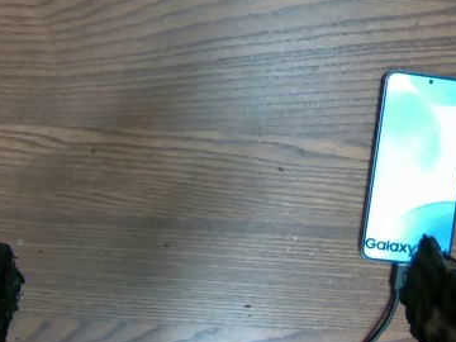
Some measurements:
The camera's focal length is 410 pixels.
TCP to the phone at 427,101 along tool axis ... 9.5 inches
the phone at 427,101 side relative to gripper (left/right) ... right
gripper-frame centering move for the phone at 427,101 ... 6.8 inches right, then 2.4 inches down
